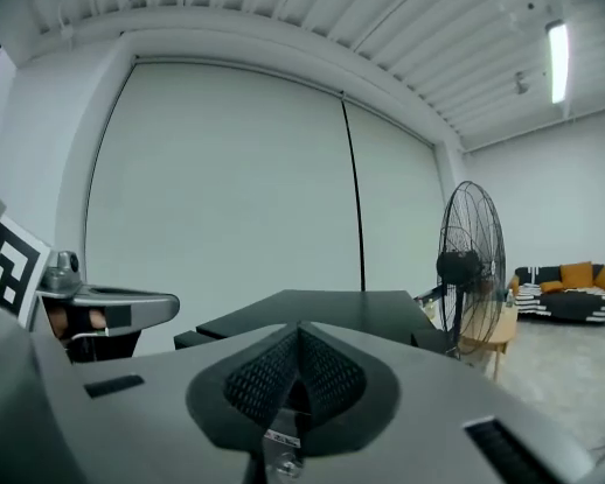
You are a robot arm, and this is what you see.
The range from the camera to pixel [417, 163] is 183.2 centimetres.
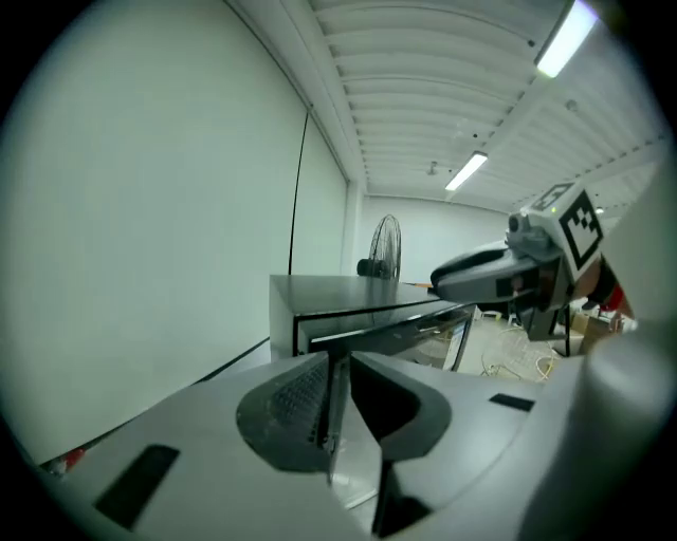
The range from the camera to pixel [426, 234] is 348.4 centimetres.
